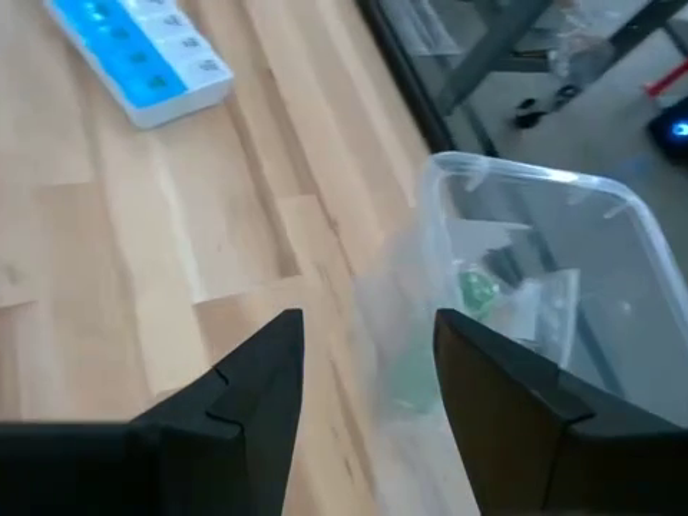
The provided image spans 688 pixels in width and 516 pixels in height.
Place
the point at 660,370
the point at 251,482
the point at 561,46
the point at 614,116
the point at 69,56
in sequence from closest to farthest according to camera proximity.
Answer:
the point at 251,482 < the point at 660,370 < the point at 69,56 < the point at 561,46 < the point at 614,116

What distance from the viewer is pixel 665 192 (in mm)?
2264

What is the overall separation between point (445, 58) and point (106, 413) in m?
2.06

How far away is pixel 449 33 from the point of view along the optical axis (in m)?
2.10

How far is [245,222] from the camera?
1.213ft

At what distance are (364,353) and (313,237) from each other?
10.4 cm

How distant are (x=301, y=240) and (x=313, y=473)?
17.6 cm

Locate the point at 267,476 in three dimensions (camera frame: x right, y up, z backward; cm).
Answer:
(-1.2, -3.3, -7.0)

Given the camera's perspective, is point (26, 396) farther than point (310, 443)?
No

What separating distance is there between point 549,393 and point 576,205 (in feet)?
0.97

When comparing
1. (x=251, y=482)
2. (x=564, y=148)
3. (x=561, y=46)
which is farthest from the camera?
(x=564, y=148)

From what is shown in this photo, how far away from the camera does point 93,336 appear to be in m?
0.29

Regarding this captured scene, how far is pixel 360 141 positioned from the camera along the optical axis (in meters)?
0.46

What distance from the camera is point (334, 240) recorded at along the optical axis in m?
0.40

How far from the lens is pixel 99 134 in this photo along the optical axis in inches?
13.79

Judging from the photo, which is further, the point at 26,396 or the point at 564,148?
the point at 564,148

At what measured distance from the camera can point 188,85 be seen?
0.36 m

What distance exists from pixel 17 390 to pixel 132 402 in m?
0.06

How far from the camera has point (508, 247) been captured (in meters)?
0.36

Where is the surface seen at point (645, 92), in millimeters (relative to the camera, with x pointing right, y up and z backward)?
(1670, 917, -2622)

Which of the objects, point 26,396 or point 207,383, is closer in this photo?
point 207,383

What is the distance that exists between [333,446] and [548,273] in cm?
21.5

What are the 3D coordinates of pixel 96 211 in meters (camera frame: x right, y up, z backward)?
(-0.177, 0.033, -0.325)
